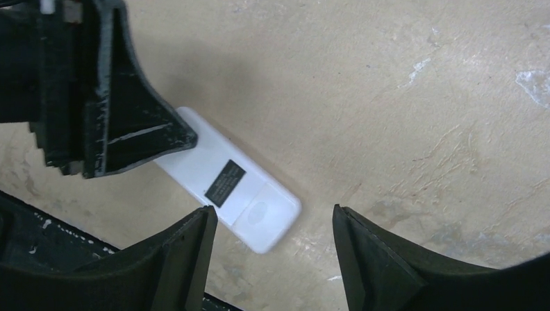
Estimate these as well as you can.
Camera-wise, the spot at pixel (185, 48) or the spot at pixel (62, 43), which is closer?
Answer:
The spot at pixel (62, 43)
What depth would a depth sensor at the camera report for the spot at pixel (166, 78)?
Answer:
26.7 centimetres
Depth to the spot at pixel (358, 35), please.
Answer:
23.1 centimetres
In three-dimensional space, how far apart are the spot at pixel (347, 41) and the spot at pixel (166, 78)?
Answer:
15.7 centimetres
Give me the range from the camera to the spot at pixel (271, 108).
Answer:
24.7 centimetres
